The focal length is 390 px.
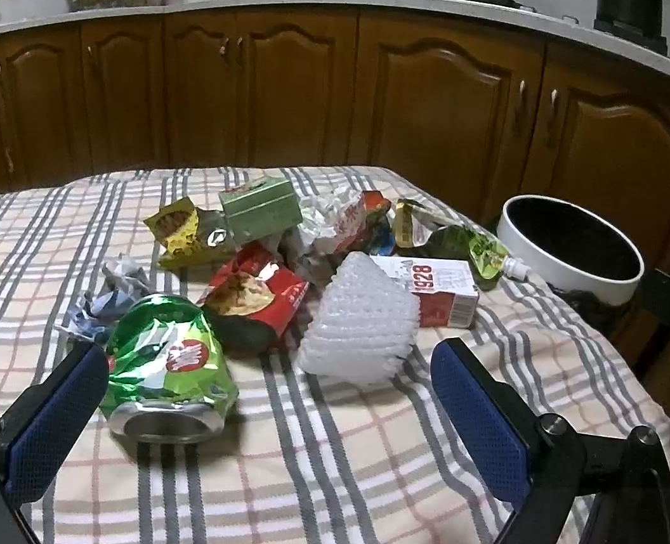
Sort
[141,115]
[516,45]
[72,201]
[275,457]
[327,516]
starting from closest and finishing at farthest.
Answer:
1. [327,516]
2. [275,457]
3. [72,201]
4. [516,45]
5. [141,115]

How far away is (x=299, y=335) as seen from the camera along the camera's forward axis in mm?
272

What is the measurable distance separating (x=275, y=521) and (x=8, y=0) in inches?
77.13

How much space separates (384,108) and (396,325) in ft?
2.609

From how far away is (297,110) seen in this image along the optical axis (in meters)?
1.033

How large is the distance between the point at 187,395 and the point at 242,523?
0.231 ft

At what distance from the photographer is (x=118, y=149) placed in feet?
4.281

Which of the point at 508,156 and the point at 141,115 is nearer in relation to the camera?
the point at 508,156

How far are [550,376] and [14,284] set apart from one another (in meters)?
0.437

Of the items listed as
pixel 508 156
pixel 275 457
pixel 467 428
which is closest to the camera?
pixel 467 428

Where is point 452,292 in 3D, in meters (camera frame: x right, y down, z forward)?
(0.086, 0.016, 0.277)

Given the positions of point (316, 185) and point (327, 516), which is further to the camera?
point (316, 185)

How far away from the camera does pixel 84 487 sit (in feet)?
0.487

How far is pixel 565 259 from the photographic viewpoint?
50.1 cm

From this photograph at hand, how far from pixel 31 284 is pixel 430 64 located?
83.7 centimetres

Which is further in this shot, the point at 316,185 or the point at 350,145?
the point at 350,145

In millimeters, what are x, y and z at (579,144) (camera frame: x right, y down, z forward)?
(508, -235, 653)

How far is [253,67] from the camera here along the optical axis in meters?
1.054

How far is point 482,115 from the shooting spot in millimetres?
752

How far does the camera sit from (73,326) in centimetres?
22.9

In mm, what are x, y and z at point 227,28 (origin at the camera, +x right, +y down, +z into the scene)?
(-319, -772, 1040)

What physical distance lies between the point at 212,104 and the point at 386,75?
682 mm

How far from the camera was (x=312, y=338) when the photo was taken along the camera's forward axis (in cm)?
20.8
